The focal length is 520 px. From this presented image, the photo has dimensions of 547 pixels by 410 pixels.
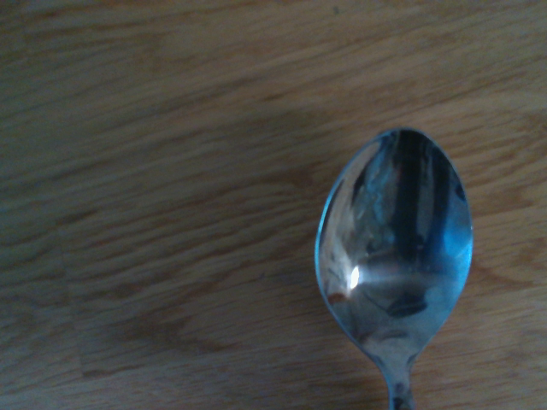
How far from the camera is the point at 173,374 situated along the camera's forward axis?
0.165 metres

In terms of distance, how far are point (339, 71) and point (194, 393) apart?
0.371 feet

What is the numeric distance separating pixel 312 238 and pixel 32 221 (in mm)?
92

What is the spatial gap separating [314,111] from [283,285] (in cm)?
5.7

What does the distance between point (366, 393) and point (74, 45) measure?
0.485ft

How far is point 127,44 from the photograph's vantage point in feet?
0.574

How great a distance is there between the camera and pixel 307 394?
0.162 m

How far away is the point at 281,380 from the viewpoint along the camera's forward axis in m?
0.163

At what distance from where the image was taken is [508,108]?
16.5 cm

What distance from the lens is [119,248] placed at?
16.9 cm

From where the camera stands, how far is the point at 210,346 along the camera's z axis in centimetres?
16.5

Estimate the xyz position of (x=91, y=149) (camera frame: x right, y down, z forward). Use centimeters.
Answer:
(-6.0, -1.7, 17.3)

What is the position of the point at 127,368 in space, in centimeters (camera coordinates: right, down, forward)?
(-4.7, 5.4, 16.6)

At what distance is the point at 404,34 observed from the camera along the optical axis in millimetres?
169

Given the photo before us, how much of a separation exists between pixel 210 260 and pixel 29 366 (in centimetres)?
6.8

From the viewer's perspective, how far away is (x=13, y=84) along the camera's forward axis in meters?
0.176

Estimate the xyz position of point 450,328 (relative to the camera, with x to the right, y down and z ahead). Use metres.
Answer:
(0.054, 0.039, 0.160)
